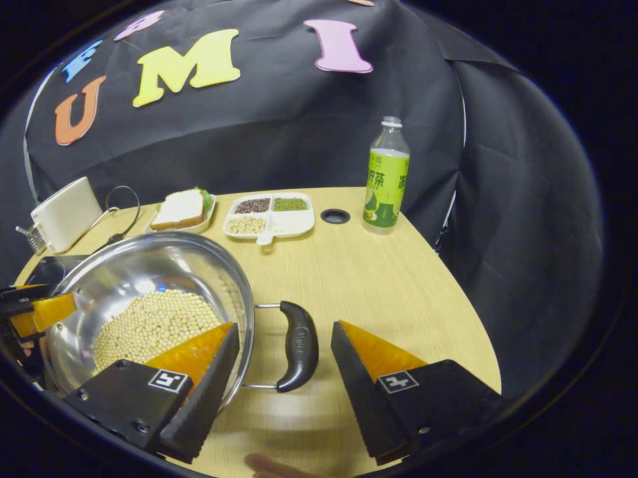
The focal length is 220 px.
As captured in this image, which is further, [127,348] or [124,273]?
[124,273]

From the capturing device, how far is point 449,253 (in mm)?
770

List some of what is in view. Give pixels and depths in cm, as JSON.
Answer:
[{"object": "bottle cap", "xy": [335, 216], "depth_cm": 39.4}, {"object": "green bottle", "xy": [386, 179], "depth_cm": 29.0}, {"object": "pot", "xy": [135, 265], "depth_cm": 20.4}]

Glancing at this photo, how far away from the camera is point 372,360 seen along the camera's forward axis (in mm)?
91

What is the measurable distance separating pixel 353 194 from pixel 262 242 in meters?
0.273

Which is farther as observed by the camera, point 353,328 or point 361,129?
point 361,129

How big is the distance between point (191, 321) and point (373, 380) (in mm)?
197

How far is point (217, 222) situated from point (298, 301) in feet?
0.853

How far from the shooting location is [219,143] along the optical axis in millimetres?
518

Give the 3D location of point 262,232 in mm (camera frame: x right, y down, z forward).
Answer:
(-90, -13, 330)

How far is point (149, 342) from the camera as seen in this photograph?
0.149 meters

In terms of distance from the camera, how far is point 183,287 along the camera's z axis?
8.51 inches

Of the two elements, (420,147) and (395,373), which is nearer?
(395,373)

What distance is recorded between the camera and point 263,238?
31.3 cm

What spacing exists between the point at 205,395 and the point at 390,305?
0.696 ft

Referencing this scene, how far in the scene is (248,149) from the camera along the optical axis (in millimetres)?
549

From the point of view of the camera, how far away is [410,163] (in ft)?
2.022

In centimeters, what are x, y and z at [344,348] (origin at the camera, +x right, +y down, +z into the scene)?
(1.8, 7.5, 11.5)
